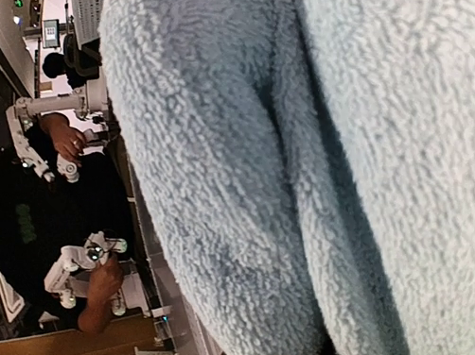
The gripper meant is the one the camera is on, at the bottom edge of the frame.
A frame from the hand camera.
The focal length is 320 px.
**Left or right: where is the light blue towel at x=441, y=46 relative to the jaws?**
Easy: right.

